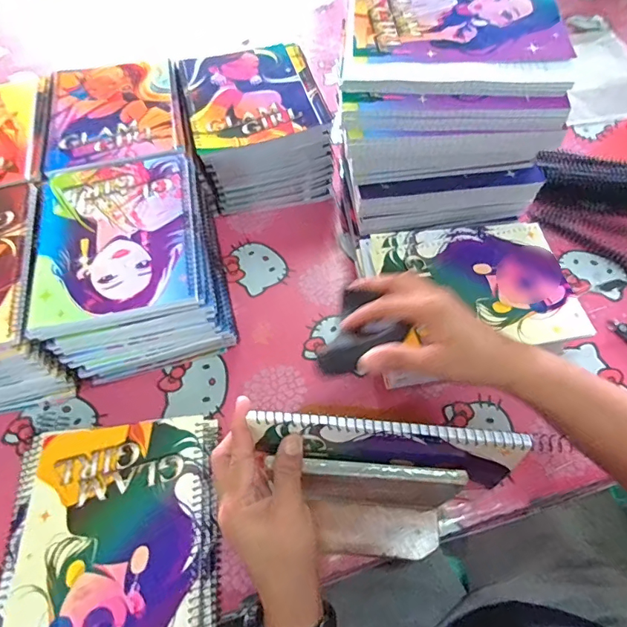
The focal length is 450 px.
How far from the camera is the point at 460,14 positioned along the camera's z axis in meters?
0.43

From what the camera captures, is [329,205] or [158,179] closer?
[158,179]

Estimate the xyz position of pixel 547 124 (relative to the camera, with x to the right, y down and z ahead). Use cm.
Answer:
(20.7, -16.7, 38.2)

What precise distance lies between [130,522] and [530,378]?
0.35m

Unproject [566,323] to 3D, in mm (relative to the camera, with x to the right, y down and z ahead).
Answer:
(253, 10, 430)

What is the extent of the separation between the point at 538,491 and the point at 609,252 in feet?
1.06

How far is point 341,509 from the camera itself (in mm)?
416

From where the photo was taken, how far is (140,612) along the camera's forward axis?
35.6cm

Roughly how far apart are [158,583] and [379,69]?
47.2 centimetres

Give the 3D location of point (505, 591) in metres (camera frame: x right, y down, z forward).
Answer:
(0.193, 0.279, 0.437)

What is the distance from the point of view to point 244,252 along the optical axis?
59.0 centimetres

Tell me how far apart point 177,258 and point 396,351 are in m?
0.24

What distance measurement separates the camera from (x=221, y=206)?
0.61m

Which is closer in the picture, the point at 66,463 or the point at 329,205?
the point at 66,463

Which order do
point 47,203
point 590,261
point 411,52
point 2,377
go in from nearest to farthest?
point 411,52, point 2,377, point 47,203, point 590,261

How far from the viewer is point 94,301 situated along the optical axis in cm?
42.4

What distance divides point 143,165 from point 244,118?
13.2 centimetres

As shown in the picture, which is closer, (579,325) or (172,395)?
(579,325)

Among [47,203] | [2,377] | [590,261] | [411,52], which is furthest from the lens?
[590,261]

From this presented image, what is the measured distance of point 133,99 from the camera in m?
0.57

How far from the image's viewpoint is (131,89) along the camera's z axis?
1.928 ft

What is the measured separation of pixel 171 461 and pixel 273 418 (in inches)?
6.00

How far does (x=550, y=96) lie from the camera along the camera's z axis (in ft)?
1.24
